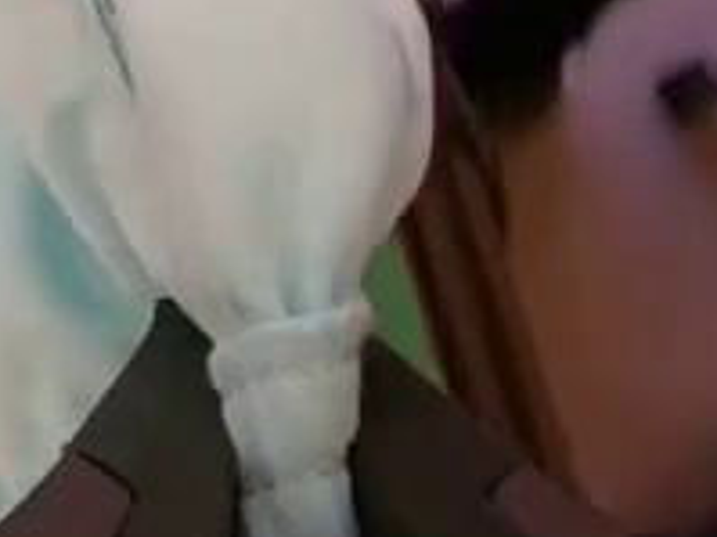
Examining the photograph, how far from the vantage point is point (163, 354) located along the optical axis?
91 mm

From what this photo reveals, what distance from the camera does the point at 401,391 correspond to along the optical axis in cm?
8.7

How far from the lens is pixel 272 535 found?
8.3 centimetres

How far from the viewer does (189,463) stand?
73 millimetres

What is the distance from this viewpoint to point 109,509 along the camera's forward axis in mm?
66

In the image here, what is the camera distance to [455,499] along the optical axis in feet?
0.234

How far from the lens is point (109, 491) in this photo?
0.068m

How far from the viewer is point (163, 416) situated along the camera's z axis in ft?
0.260

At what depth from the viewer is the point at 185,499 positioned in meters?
0.069
